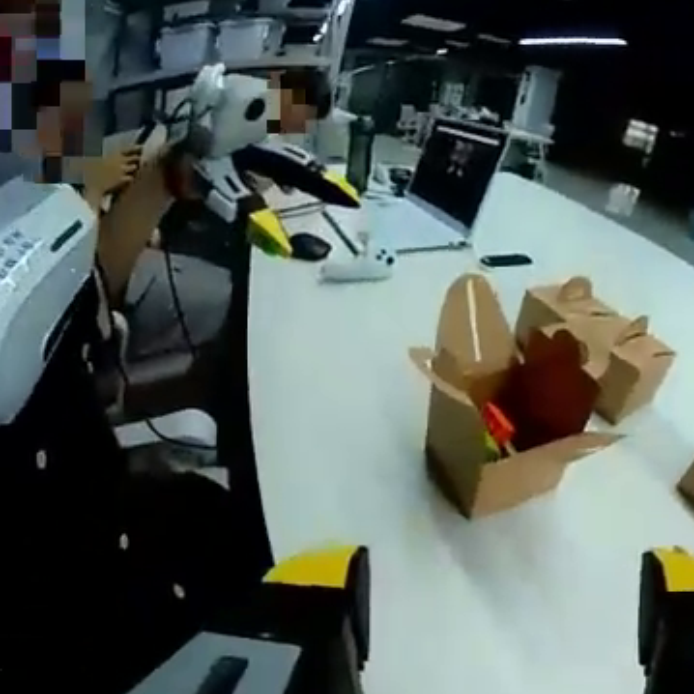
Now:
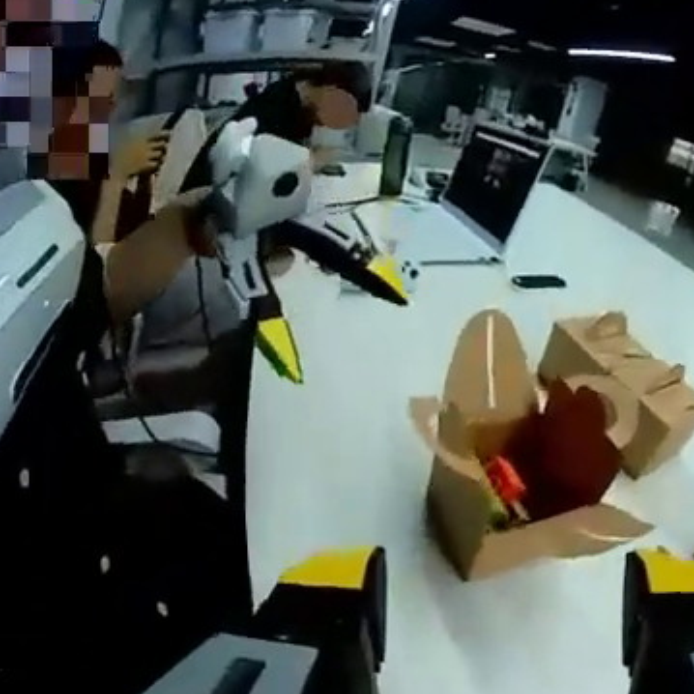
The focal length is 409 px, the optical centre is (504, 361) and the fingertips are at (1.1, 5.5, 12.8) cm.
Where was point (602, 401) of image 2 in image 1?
[576, 342]
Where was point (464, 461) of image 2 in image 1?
[460, 393]
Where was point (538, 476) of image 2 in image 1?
[524, 419]
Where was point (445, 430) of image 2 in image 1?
[439, 368]
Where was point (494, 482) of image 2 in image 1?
[486, 423]
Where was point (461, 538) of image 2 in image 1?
[460, 479]
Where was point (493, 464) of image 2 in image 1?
[485, 409]
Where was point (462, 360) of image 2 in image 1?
[449, 316]
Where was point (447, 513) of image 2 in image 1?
[445, 458]
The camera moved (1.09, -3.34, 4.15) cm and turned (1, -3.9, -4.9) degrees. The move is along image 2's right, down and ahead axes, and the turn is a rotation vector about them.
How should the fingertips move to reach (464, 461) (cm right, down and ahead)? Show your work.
Match in image 1: (460, 393)
Lens distortion: small
With the camera's turn undone = (460, 393) rotated by (-1, 3.9, 4.9) degrees = (485, 397)
Parallax in y = 397 - 461 = -64 px
Pixels from centre = 397 - 361 = 36 px
Depth = (focal length * move down - pixels from centre * move ahead) / parallax = (409 * (-3.34) - 36 * 4.15) / (-64) = (-1366.06 - 149.4) / (-64) = -1515.46 / (-64) = 23.7 cm
Right of the camera = (x - centre x) * depth / focal length = (464 - 504) * 23.7 / 409 = -2.3 cm
Down from the camera = (y - centre y) * depth / focal length = (461 - 361) * 23.7 / 409 = 5.8 cm
Offset = (right, down, depth) - fingertips = (-2.3, 5.8, 23.7) - (1.1, 5.5, 12.8) = (-3.4, 0.3, 10.9) cm
Is that point where the fingertips would close? no
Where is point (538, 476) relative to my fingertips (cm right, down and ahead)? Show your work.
Match in image 1: (524, 419)
Lens distortion: small
With the camera's turn undone = (524, 419) rotated by (-1, 3.9, 4.9) degrees = (547, 429)
Parallax in y = 429 - 476 = -47 px
Pixels from centre = 429 - 361 = 68 px
Depth = (focal length * move down - pixels from centre * move ahead) / parallax = (409 * (-3.34) - 68 * 4.15) / (-47) = (-1366.06 - 282.2) / (-47) = -1648.26 / (-47) = 35.1 cm
Right of the camera: about 3.0 cm
Down from the camera: about 10.2 cm
Offset = (right, down, depth) - fingertips = (3.0, 10.2, 35.1) - (1.1, 5.5, 12.8) = (1.9, 4.7, 22.3) cm
Is that point where the fingertips would close? no
